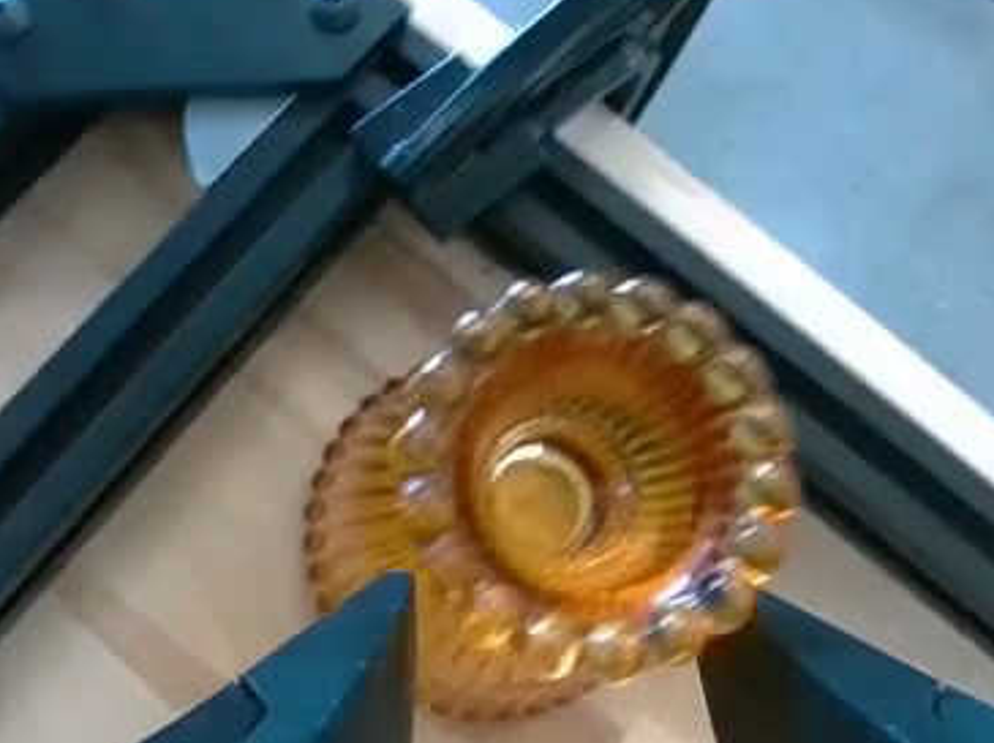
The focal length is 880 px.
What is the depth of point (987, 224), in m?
1.16
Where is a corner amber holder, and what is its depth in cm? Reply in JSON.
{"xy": [562, 474], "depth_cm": 10.5}
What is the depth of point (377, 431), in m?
0.15
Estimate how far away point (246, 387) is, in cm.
16.9
